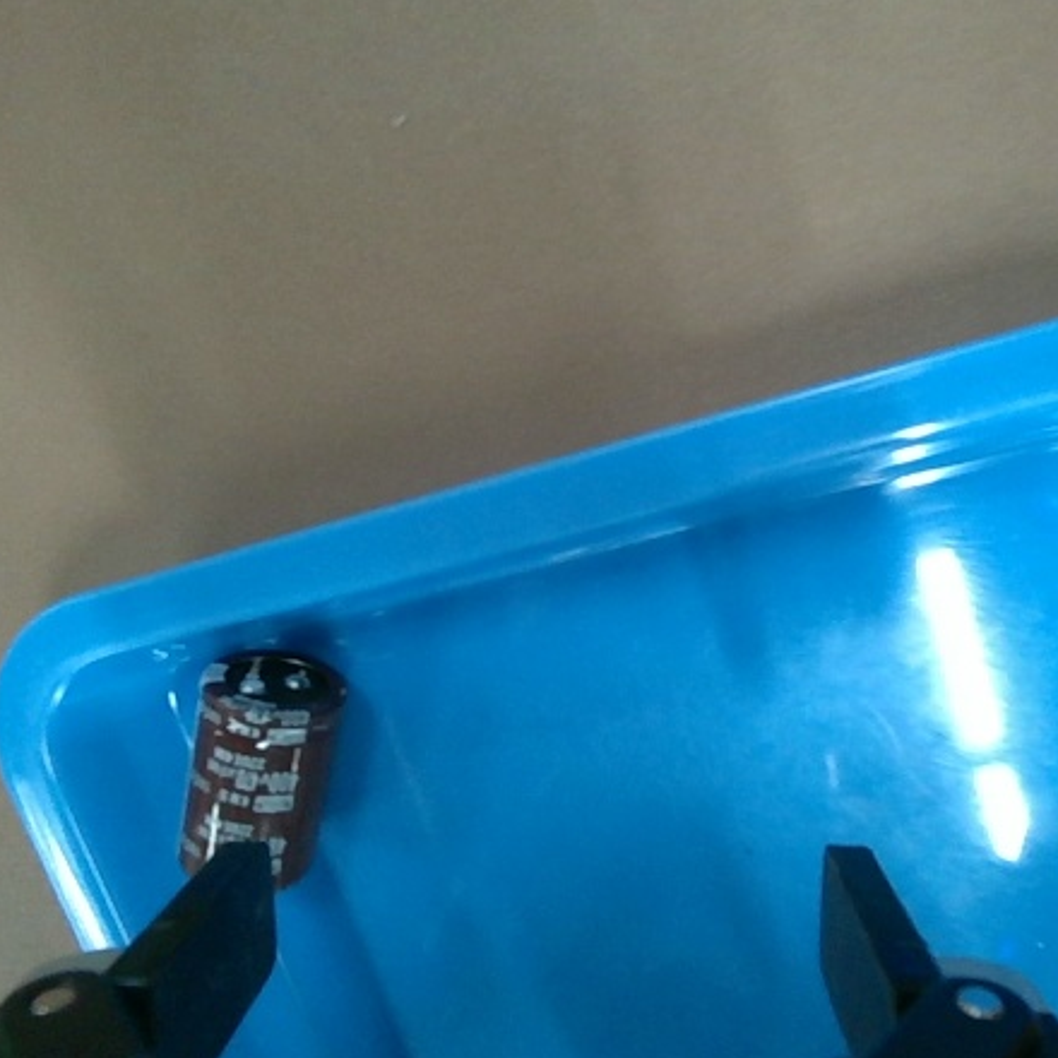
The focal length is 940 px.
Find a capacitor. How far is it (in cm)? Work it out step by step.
Pixel: (270, 708)
Edge pixels: (194, 754), (326, 778)
Size in the image = sqrt((326 - 194)**2 + (778 - 754)**2) = 134 px
Actual size ~ 2.7 cm
Depth = focal length * actual size / size in the image = 940 * 2.7 / 134 = 18.9 cm
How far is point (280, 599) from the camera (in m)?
0.176
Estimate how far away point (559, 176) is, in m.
0.181
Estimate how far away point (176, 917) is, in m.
0.124
